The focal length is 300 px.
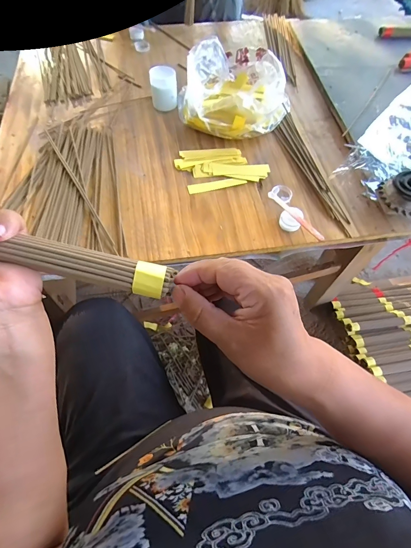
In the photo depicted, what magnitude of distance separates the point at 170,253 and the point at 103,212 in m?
0.140

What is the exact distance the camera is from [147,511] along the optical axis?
189 mm

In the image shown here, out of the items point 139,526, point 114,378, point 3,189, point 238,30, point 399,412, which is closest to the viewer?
point 139,526

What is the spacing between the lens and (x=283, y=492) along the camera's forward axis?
0.190 metres

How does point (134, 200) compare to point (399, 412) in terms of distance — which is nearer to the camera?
point (399, 412)

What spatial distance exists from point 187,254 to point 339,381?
1.040 ft

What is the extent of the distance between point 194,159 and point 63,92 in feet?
1.195

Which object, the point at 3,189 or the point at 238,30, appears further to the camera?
the point at 238,30

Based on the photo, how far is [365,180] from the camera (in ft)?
1.805

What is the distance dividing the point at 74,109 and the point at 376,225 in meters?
0.658

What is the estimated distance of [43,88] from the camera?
0.673m

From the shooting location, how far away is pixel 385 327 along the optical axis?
31.19 inches

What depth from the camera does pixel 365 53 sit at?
0.769m

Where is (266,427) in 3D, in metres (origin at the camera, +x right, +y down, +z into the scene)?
(0.070, 0.176, 0.340)

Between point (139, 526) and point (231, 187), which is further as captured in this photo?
point (231, 187)

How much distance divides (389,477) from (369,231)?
1.298 ft

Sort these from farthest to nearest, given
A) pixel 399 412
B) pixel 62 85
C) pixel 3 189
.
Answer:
pixel 62 85 → pixel 3 189 → pixel 399 412

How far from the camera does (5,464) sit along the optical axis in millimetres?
195

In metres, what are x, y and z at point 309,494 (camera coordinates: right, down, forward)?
(0.066, 0.140, 0.189)

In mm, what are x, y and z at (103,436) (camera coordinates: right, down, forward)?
(-134, 214, 389)

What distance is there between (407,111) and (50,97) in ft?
2.503

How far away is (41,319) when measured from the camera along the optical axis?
20.5 cm

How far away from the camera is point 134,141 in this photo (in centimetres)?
60.2
